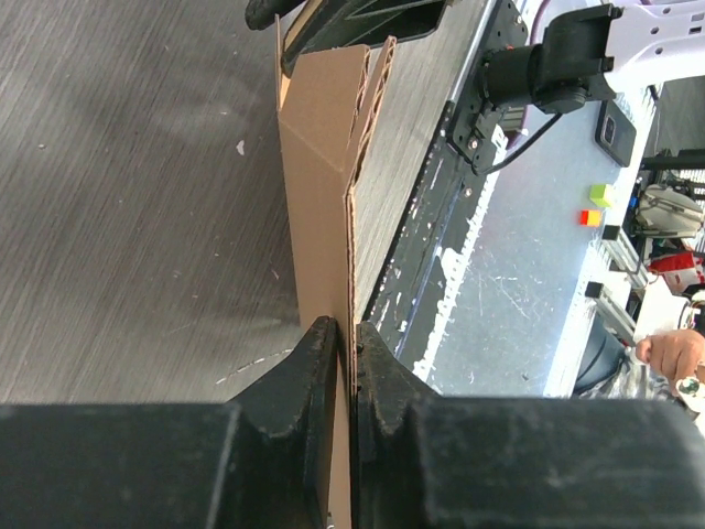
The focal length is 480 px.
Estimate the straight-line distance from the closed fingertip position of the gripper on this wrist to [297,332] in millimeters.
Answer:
280

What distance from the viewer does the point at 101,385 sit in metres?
0.315

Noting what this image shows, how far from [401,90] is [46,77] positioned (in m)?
0.308

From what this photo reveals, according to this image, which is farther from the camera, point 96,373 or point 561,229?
point 561,229

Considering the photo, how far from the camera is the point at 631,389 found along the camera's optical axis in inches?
44.05

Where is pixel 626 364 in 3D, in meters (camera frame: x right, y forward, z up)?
(0.657, 1.137, -0.239)

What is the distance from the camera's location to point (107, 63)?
0.955 feet

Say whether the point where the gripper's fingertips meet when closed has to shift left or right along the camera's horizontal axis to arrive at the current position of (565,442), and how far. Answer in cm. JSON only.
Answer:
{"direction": "right", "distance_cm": 1.8}

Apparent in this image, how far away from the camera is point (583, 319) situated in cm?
85.9

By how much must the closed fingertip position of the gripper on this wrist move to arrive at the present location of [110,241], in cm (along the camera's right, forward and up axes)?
(-15.4, 15.8, 3.3)

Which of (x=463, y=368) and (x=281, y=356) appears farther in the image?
(x=463, y=368)

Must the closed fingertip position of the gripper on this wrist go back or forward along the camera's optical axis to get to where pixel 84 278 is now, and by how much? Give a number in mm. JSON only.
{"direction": "forward", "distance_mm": 150}

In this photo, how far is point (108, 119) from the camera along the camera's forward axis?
29.6 cm

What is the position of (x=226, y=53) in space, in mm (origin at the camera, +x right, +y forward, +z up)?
(-91, 343, 153)

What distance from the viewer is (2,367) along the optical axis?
0.275 metres

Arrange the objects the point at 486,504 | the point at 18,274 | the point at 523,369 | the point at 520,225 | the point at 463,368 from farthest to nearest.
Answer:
the point at 523,369 → the point at 520,225 → the point at 463,368 → the point at 18,274 → the point at 486,504

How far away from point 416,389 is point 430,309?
1.540 ft

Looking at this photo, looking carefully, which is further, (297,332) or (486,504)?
(297,332)

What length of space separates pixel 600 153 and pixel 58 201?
81.8 cm

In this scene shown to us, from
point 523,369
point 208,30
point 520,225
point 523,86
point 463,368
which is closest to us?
point 208,30

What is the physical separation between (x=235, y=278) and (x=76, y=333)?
11.6 centimetres

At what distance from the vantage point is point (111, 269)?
309mm

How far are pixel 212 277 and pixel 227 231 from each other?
3.6 cm

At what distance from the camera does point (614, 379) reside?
1140 mm

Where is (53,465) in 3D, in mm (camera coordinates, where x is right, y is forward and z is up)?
(-20, 31, -13)

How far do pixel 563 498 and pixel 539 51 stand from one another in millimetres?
554

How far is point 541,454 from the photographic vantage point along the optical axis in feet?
0.103
